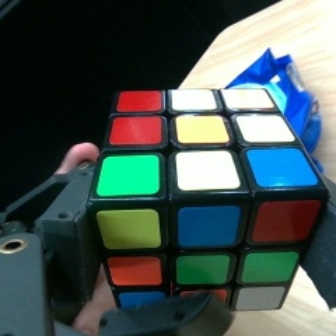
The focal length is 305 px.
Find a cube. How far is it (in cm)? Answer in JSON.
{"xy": [204, 168], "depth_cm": 7.6}
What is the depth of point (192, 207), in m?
0.07
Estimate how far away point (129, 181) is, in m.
0.07
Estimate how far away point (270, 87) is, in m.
0.29
